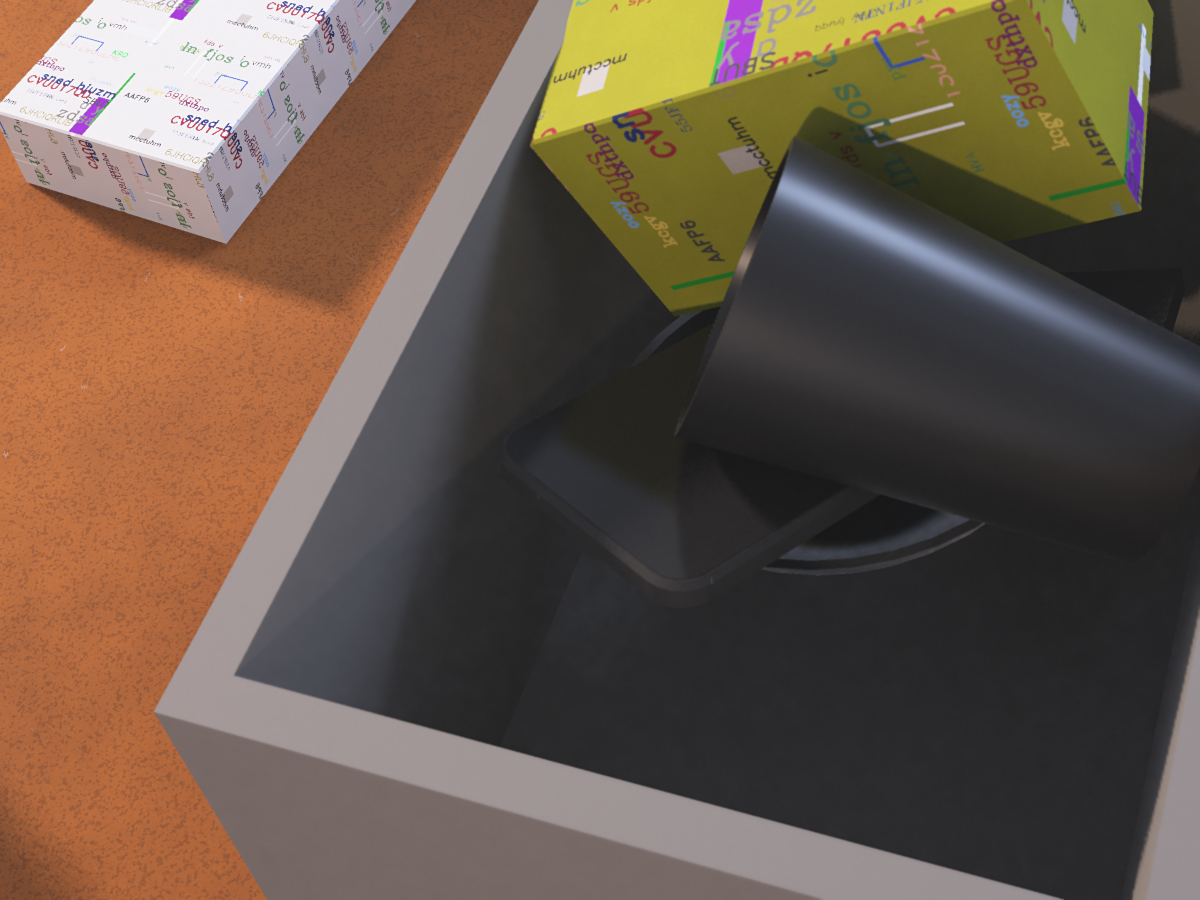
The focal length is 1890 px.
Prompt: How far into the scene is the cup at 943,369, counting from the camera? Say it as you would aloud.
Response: Three hundred ninety millimetres.

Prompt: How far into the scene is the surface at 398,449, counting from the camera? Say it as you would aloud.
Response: Four hundred twenty-nine millimetres.

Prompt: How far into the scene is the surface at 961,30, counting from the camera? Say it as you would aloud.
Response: Four hundred one millimetres.

